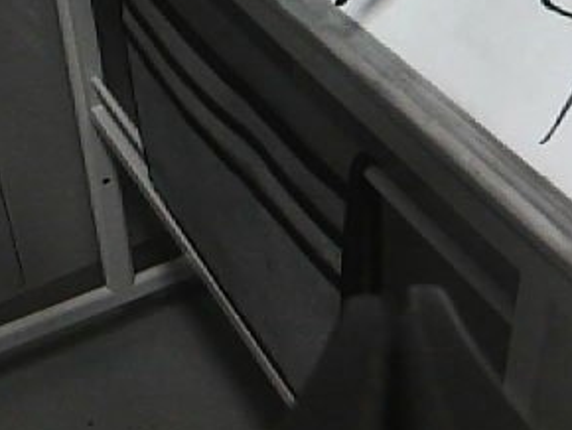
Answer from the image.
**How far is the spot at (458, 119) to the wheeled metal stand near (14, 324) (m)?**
The wheeled metal stand near (14, 324) lies at a distance from the spot at (458, 119) of about 1.13 m.

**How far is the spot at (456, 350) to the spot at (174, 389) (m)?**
The spot at (174, 389) lies at a distance from the spot at (456, 350) of about 1.33 m.

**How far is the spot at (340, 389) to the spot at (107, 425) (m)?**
The spot at (107, 425) lies at a distance from the spot at (340, 389) of about 1.33 m.

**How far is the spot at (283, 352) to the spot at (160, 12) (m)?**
The spot at (160, 12) lies at a distance from the spot at (283, 352) of about 0.30 m.

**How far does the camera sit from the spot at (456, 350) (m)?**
Measured from the camera, the spot at (456, 350) is 0.10 m away.

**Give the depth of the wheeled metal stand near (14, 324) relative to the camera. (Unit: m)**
The distance between the camera and the wheeled metal stand near (14, 324) comes out to 1.41 m.

